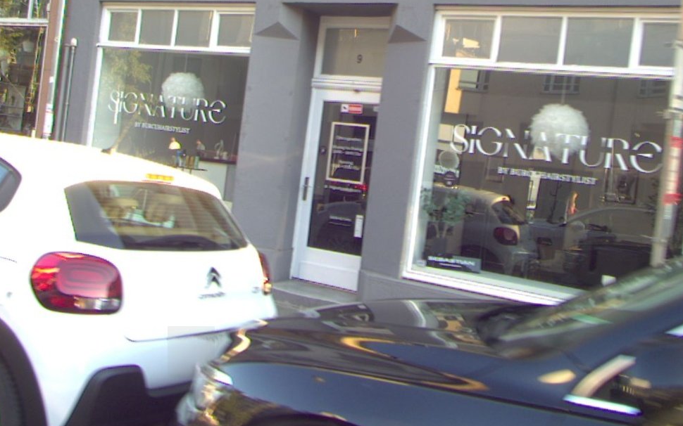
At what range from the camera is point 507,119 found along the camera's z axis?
11.5m

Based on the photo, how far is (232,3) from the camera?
756 cm

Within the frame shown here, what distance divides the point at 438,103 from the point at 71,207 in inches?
183

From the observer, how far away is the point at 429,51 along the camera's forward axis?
6.52 metres

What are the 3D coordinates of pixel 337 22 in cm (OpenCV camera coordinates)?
(-4, -203, 759)

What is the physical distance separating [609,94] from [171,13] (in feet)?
20.1

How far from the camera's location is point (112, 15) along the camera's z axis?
28.1 feet

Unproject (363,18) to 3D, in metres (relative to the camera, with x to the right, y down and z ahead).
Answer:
(0.24, -2.02, 7.38)

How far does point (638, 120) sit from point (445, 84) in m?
4.97

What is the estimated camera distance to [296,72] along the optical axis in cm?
736

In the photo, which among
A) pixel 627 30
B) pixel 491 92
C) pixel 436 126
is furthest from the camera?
pixel 491 92

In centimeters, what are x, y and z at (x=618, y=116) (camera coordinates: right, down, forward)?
(426, -145, 1076)

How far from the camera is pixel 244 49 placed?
757 cm

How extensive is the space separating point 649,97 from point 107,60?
7.35 m

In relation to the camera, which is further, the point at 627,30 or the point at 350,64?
the point at 350,64

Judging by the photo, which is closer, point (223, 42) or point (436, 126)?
point (436, 126)

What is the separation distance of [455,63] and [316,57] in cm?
181

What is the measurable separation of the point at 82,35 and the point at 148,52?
1.09 m

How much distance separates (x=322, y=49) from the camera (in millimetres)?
7707

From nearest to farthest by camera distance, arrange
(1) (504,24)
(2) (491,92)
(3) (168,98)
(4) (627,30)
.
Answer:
(4) (627,30) → (1) (504,24) → (3) (168,98) → (2) (491,92)

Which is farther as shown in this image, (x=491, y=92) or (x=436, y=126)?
(x=491, y=92)

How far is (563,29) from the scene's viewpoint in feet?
19.9

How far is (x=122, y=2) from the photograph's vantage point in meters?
8.26
